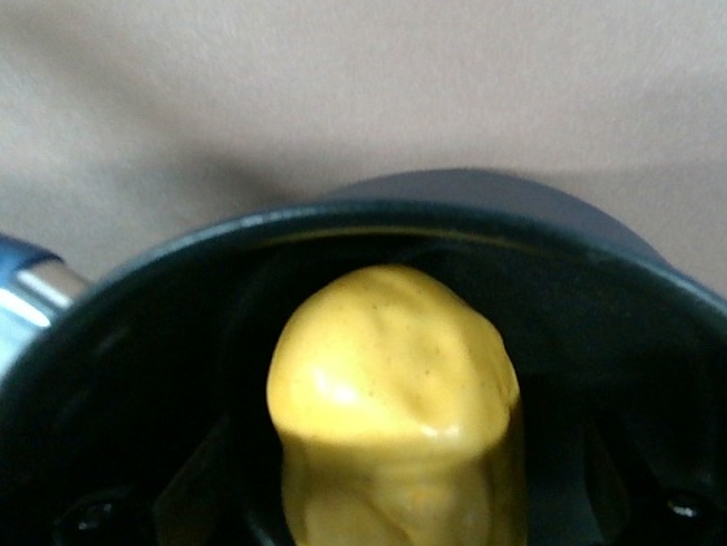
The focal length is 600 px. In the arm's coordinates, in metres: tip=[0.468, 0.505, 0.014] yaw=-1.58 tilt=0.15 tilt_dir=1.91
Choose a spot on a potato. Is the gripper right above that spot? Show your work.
Potato: at (393, 402)
Where the gripper would land: (409, 421)
Gap right in the picture ≈ 0.004 m
Gap up in the picture ≈ 0.024 m
Picture right, in the arm's axes = (cos(yaw), sin(yaw)) = (cos(-1.58), sin(-1.58)) = (-0.009, -1.000)
Picture up, in the arm's axes = (-sin(yaw), cos(yaw)) = (1.000, -0.009)
Move = gap right * picture right + gap up * picture up = 0.004 * (-0.009, -1.000) + 0.024 * (1.000, -0.009) = (0.024, -0.004) m
Target = tip + move = (0.468, 0.505) + (0.024, -0.004) = (0.492, 0.501) m
Distance to move = sqrt(0.024^2 + (-0.004)^2) = 0.024 m
Lined up (within 0.02 m)? 0.024 >= 0.02, so no
